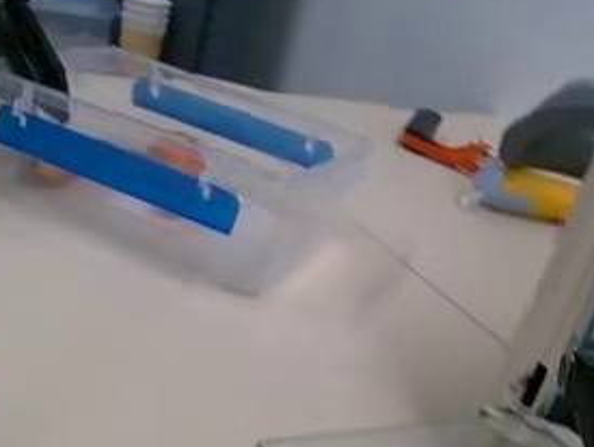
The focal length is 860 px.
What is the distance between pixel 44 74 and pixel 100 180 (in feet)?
0.323

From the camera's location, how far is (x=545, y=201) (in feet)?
2.267

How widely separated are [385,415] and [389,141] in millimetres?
467

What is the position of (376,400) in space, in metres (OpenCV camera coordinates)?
(0.035, 0.079, 0.377)

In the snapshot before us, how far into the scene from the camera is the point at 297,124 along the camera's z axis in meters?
0.557

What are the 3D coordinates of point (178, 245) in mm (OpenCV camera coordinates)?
(-65, 12, 458)

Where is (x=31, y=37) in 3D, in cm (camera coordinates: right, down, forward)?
(-14.7, -10.2, 47.2)

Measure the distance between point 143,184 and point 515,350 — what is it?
19.1cm

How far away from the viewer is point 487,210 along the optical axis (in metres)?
0.689

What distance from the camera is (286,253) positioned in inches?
18.88

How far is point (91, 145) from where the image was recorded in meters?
0.422

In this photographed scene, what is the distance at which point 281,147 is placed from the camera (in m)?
0.536

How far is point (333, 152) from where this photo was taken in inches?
21.29

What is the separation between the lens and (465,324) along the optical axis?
0.477 meters

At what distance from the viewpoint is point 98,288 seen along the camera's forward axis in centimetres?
40.9

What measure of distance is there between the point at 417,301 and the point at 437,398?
103 mm
